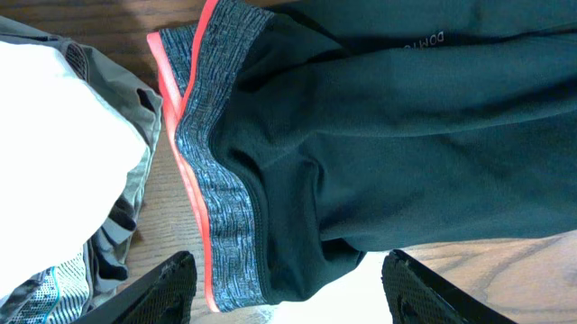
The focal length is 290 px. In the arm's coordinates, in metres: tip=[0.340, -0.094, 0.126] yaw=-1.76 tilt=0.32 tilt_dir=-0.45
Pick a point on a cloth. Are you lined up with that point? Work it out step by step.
Cloth: pixel (373, 117)
Where the gripper would land: (275, 186)
Offset right in the image ≈ 0.068 m
Offset up in the image ≈ 0.050 m
Image right, in the arm's axes = (cos(yaw), sin(yaw)) = (cos(-1.76), sin(-1.76)) = (-0.188, -0.982)
Image up, in the arm's axes = (-sin(yaw), cos(yaw)) = (0.982, -0.188)
Move = offset right × image right + offset up × image up = 0.068 × (-0.188, -0.982) + 0.050 × (0.982, -0.188) = (0.036, -0.076) m
New position = tip + move = (0.340, -0.094) + (0.036, -0.076) = (0.376, -0.170) m
Distance to move = √(0.036² + (-0.076)²) = 0.084 m
Lined up (within 0.02 m)? 0.084 ≥ 0.02, so no
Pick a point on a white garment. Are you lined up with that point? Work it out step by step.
White garment: pixel (73, 145)
Where the gripper would land: (275, 186)
Offset right in the image ≈ -0.095 m
Offset up in the image ≈ 0.035 m
Image right, in the arm's axes = (cos(yaw), sin(yaw)) = (cos(-1.76), sin(-1.76)) = (-0.188, -0.982)
Image up, in the arm's axes = (-sin(yaw), cos(yaw)) = (0.982, -0.188)
Move = offset right × image right + offset up × image up = -0.095 × (-0.188, -0.982) + 0.035 × (0.982, -0.188) = (0.052, 0.087) m
New position = tip + move = (0.340, -0.094) + (0.052, 0.087) = (0.392, -0.007) m
Distance to move = √(0.052² + 0.087²) = 0.101 m
Lined up (within 0.02 m)? 0.101 ≥ 0.02, so no
